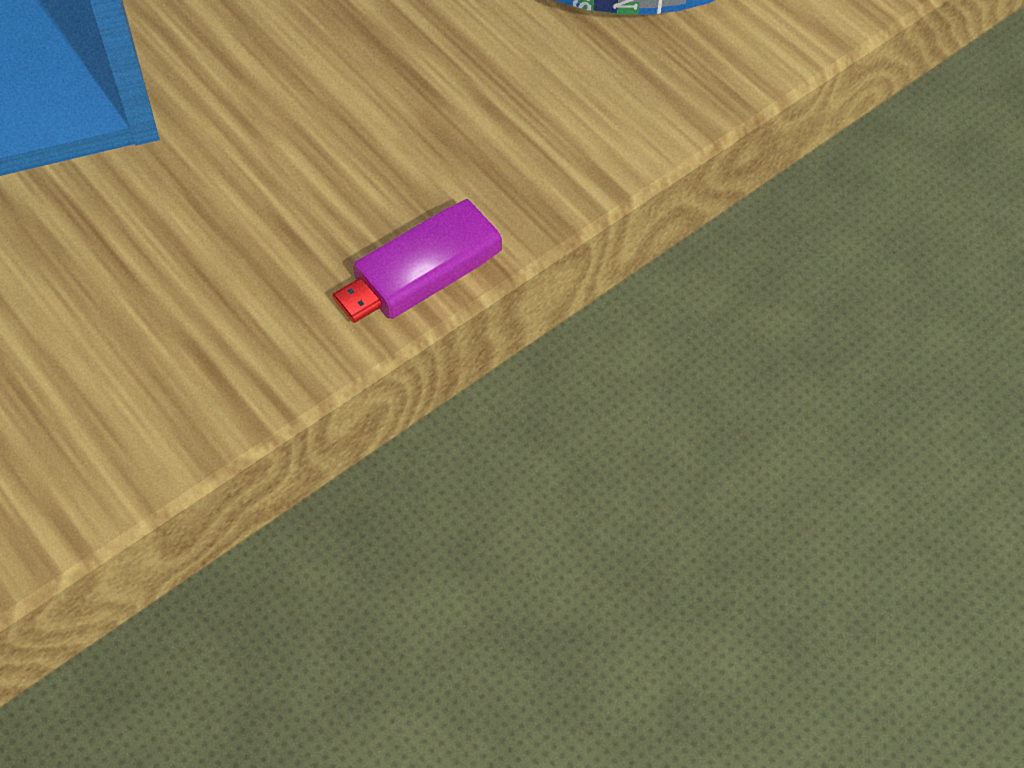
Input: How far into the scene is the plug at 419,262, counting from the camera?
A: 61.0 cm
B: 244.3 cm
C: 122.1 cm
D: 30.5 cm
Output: D: 30.5 cm
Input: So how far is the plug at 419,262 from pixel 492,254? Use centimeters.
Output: 1.6 cm
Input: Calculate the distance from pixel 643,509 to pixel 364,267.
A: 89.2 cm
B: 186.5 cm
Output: A: 89.2 cm
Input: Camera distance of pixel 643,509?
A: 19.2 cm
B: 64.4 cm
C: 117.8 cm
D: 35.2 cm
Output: C: 117.8 cm
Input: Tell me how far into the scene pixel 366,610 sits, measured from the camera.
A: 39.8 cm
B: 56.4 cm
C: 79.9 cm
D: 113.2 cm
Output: D: 113.2 cm
